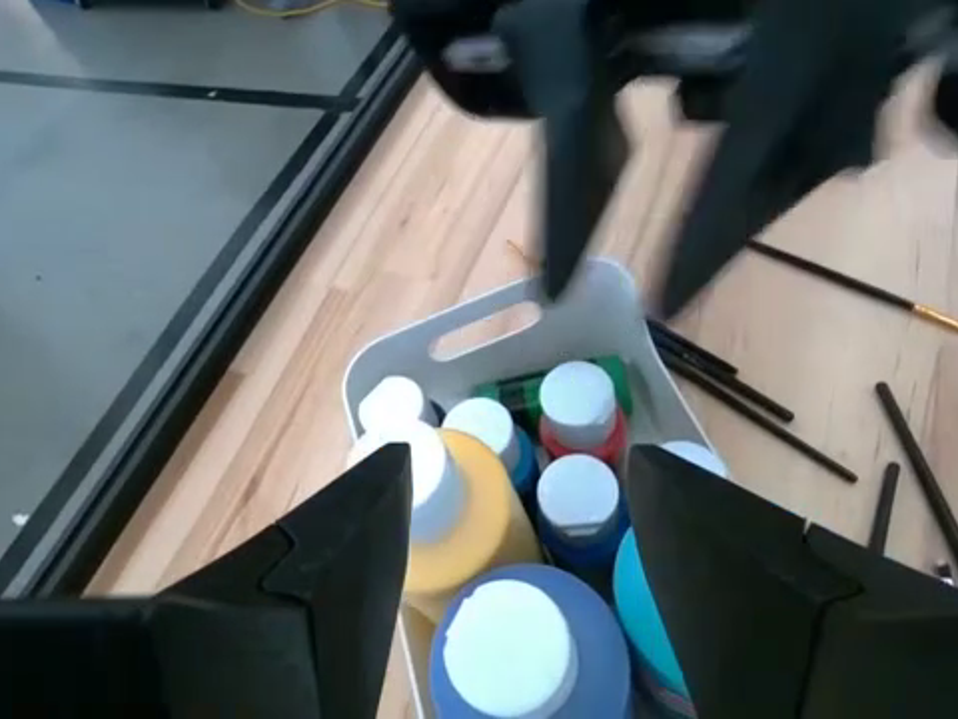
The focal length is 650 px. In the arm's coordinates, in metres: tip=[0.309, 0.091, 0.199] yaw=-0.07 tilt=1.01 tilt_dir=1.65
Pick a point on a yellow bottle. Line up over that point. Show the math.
Yellow bottle: pixel (470, 522)
Where the gripper would land: (567, 595)
Error right in the picture ≈ -0.025 m
Error up in the picture ≈ 0.021 m
Picture right, in the arm's axes = (cos(yaw), sin(yaw)) = (cos(-0.07), sin(-0.07)) = (0.998, -0.070)
Picture up, in the arm's axes = (-sin(yaw), cos(yaw)) = (0.070, 0.998)
Move = error right × picture right + error up × picture up = -0.025 × (0.998, -0.070) + 0.021 × (0.070, 0.998) = (-0.023, 0.023) m
New position = tip + move = (0.309, 0.091) + (-0.023, 0.023) = (0.286, 0.114) m
Length of the move = √((-0.023)² + 0.023²) = 0.033 m
Lined up to begin with (within 0.02 m)? 0.033 ≥ 0.02, so no
